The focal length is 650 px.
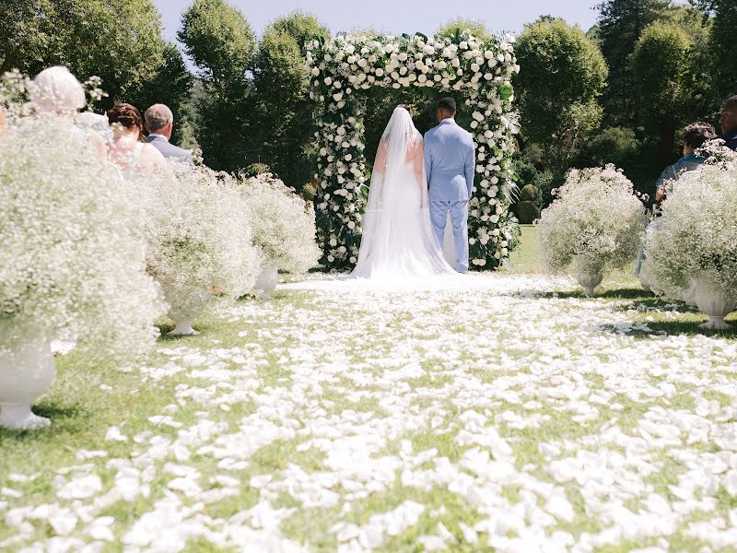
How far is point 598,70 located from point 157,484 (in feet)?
153

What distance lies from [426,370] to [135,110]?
4.82 meters

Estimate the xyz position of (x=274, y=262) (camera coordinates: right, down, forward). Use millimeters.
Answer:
(-1412, -214, 9758)

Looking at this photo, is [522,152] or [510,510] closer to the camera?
[510,510]

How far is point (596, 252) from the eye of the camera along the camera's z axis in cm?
964

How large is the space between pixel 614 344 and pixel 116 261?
4.80 m

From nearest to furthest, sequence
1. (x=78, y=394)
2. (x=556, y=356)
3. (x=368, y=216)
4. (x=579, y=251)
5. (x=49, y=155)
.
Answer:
(x=49, y=155), (x=78, y=394), (x=556, y=356), (x=579, y=251), (x=368, y=216)

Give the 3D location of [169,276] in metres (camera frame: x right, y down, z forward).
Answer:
(-1.99, 0.00, 6.52)

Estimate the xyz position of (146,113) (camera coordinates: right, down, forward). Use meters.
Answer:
(-2.88, -2.12, 8.49)

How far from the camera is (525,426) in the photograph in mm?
4137

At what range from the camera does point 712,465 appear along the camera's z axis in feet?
11.4

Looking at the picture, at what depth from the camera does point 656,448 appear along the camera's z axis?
3.78 meters

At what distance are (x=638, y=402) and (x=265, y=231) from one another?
243 inches

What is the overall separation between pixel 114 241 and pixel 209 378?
1.64 m

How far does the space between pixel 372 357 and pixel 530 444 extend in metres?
2.52

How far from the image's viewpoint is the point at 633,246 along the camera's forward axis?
9742 mm

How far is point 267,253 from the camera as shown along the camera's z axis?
378 inches

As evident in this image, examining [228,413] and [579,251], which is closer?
[228,413]

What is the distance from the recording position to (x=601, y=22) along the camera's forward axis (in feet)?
184

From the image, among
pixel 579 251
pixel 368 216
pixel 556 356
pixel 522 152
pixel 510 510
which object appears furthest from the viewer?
pixel 522 152

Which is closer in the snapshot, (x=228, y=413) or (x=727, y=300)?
(x=228, y=413)

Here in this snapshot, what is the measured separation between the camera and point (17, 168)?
3783 millimetres

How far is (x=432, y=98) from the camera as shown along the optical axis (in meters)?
15.5
